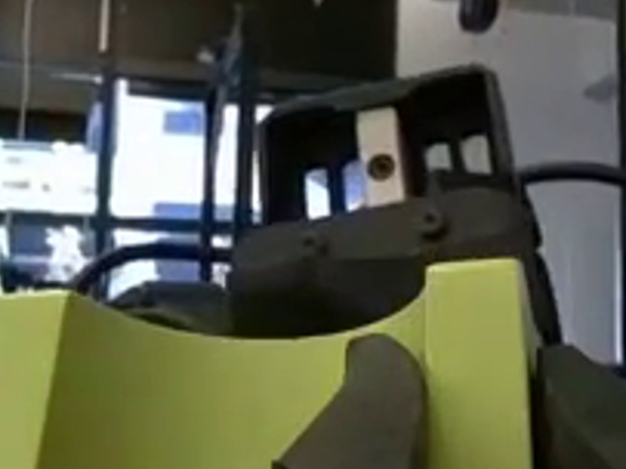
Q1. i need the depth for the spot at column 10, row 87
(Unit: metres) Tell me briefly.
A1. 4.798 metres from the camera.

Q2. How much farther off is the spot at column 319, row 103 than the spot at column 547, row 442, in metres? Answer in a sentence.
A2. It's 0.136 metres deeper.

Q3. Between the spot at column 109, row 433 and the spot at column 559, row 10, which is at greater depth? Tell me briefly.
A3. The spot at column 559, row 10, I'd say.

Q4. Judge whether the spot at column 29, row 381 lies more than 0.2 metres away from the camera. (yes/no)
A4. No

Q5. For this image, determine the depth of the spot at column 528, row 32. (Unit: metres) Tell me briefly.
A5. Estimated at 4.865 metres.

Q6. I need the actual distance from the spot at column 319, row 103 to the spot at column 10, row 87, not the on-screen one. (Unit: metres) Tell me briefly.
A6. ~4.831 metres

